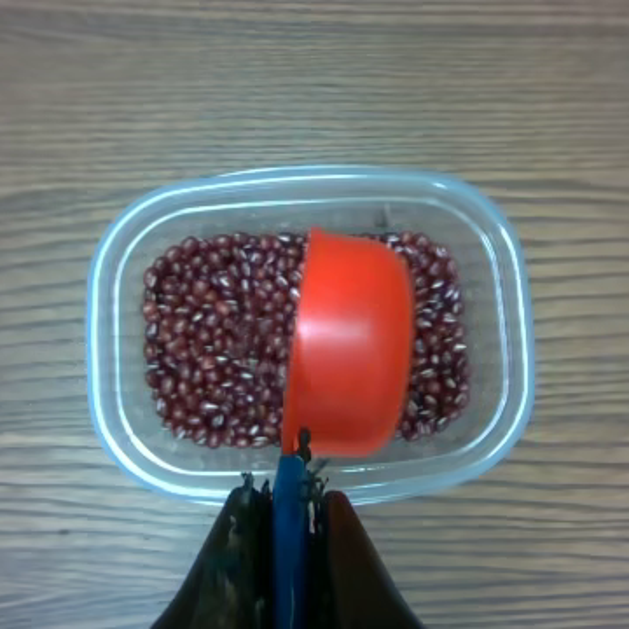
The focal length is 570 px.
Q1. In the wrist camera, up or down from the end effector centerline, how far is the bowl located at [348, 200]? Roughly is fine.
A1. Offset is 2 centimeters up.

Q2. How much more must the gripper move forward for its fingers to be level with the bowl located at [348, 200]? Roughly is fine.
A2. Around 14 centimeters to go.

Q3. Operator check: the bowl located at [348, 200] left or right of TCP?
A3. I'd say right.

